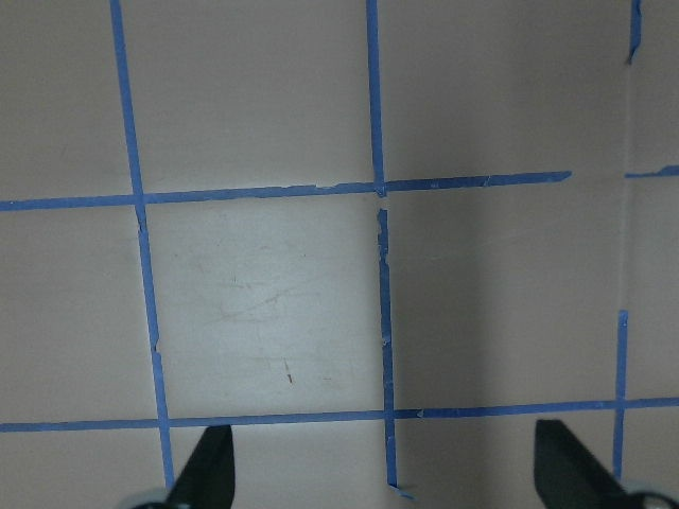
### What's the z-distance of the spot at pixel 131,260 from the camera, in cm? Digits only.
50.2

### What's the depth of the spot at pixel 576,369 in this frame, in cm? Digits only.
51.0

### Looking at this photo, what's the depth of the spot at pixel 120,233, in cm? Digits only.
49.7

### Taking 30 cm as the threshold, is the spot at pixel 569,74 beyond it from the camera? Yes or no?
Yes.

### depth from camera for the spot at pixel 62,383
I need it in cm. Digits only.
52.5

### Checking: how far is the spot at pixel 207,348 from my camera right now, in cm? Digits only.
51.5

